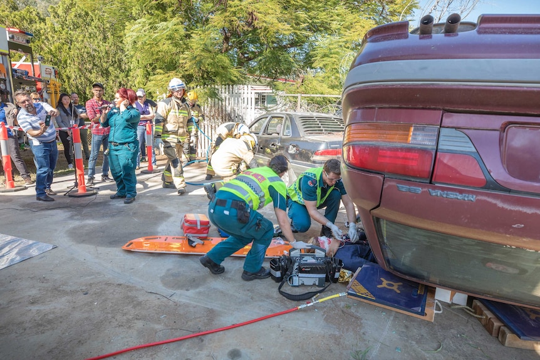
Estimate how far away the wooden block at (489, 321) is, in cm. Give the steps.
Opposite edges: (472, 305), (499, 332)
True span ≈ 26.3 cm
Apparent span = √((499 - 472)² + (332 - 305)²) = 38 px
Focal length ≈ 340 px
Depth = focal length × true span / apparent span = 340 × 26.3 / 38 = 235.3 cm
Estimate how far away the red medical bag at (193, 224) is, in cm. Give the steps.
Opposite edges: (180, 225), (210, 225)
True span ≈ 33.5 cm
Apparent span = 210 - 180 = 30 px
Depth = focal length × true span / apparent span = 340 × 33.5 / 30 = 379.7 cm
